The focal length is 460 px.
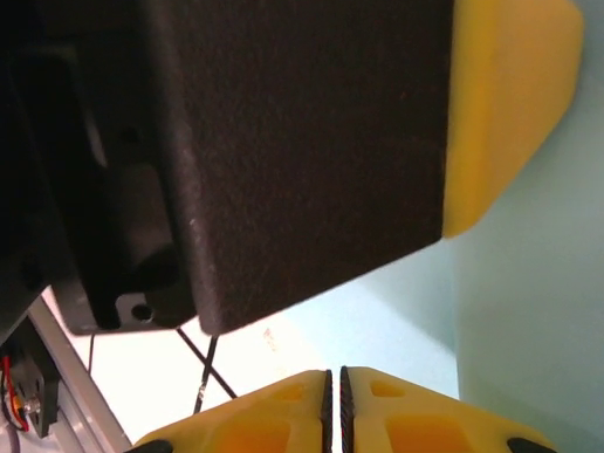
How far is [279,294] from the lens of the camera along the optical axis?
0.201ft

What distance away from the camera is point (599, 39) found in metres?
0.08

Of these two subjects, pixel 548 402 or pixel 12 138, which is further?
pixel 548 402

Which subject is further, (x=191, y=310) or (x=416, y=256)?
(x=416, y=256)

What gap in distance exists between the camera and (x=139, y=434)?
24.7 cm

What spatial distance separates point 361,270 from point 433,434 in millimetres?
30

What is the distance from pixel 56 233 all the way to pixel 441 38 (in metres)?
0.05

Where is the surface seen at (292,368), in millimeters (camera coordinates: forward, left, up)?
(150, 3, -46)

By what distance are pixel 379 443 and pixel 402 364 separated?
5.7 centimetres

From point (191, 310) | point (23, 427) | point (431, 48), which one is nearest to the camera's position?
point (431, 48)

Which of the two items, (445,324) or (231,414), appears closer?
(231,414)

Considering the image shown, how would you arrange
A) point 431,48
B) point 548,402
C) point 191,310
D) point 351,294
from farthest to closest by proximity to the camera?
point 351,294, point 548,402, point 191,310, point 431,48

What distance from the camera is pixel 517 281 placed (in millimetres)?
93

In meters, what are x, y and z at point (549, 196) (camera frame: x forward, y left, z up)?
(0.086, -0.048, 0.006)

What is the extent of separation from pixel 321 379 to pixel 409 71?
0.182 feet

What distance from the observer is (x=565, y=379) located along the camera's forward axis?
0.293ft

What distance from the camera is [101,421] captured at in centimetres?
28.8

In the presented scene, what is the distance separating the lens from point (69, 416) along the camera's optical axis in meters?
0.33

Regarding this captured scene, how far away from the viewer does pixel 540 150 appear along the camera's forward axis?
0.09 m

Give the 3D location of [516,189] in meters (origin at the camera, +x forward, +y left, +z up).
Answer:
(0.091, -0.043, 0.008)

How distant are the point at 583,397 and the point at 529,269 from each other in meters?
0.03

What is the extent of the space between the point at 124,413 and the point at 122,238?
0.742 ft

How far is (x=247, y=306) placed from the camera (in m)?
0.06
